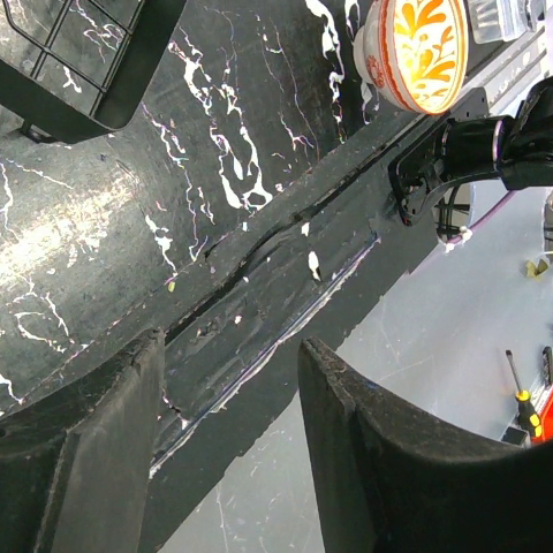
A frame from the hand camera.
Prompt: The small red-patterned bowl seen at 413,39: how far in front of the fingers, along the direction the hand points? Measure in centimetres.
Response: 35.8 cm

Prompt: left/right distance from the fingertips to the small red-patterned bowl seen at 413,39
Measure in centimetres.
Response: 15.7 cm to the right

